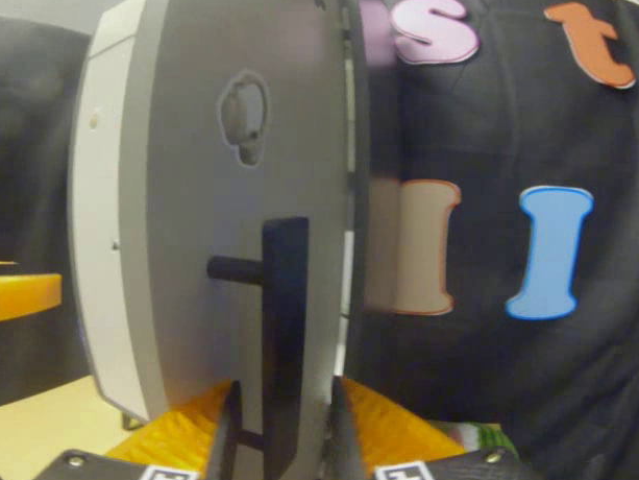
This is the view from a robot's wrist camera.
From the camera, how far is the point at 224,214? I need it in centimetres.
12.1 cm
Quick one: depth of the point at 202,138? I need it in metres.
0.106 m
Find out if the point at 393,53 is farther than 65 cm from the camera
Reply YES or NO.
NO
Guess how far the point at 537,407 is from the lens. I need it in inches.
19.1 in
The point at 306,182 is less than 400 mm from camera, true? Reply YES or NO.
YES
